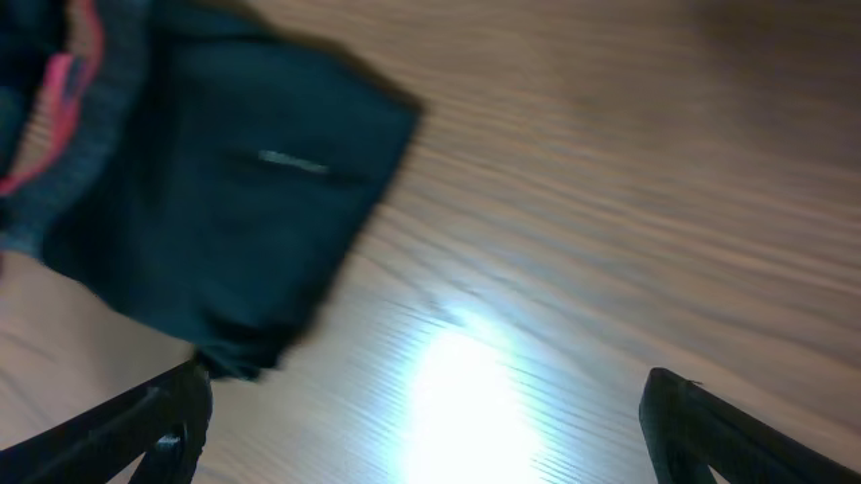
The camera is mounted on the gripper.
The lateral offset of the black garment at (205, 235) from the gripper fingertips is 16 cm to the left.
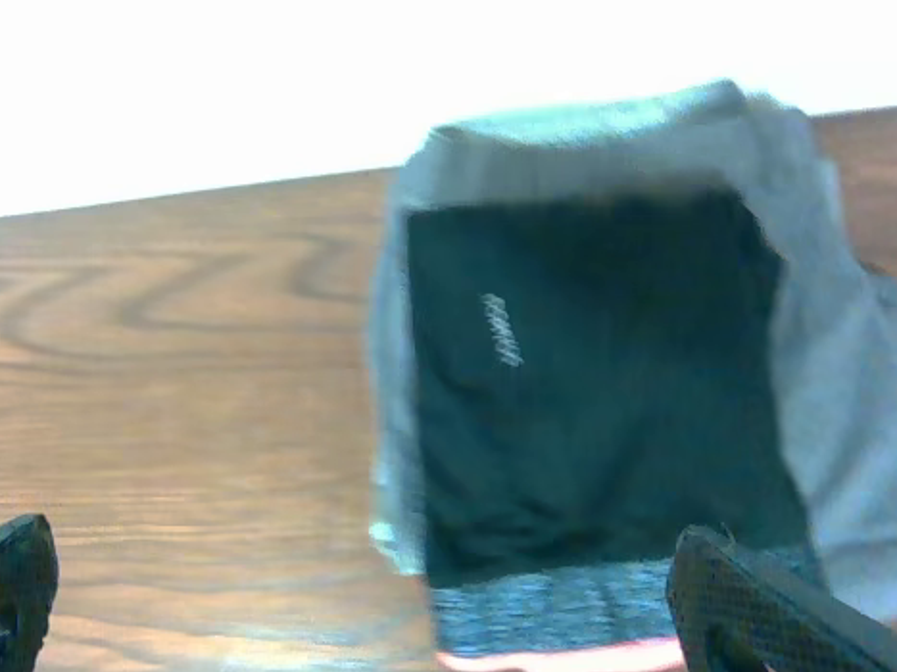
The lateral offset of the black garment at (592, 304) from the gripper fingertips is 12 cm to the right.
